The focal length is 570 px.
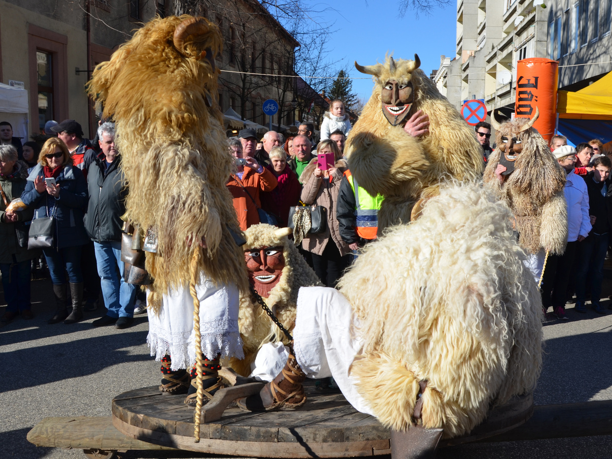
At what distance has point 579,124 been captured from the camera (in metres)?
9.39

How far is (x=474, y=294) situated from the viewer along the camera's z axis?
222cm

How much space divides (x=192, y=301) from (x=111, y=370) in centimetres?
213

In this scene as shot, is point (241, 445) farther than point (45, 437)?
No

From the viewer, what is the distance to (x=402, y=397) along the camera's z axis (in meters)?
2.31

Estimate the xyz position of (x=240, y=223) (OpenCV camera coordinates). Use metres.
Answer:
(-0.54, -0.05, 4.82)

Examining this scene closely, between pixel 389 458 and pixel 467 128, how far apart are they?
1910 millimetres

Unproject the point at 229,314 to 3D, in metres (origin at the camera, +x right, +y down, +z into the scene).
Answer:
(-0.39, 0.43, 2.92)

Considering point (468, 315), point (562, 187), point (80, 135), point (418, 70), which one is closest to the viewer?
point (468, 315)

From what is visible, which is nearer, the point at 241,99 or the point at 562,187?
the point at 562,187

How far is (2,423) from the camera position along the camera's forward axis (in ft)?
12.1

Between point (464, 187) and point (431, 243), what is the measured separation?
34 centimetres

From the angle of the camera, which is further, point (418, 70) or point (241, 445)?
point (418, 70)

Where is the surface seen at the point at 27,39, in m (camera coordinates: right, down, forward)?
(-6.51, -4.45, 13.68)

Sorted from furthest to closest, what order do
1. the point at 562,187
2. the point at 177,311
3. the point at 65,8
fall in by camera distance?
the point at 65,8
the point at 562,187
the point at 177,311

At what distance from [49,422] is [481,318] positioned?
2225mm

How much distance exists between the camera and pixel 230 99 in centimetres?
2729

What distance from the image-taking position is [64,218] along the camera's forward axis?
5.93 metres

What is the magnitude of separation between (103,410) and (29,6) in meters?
12.9

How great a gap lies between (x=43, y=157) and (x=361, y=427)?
184 inches

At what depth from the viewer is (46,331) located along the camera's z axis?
5.74 m

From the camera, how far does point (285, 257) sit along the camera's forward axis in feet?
12.2

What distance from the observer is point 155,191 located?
2.73 m
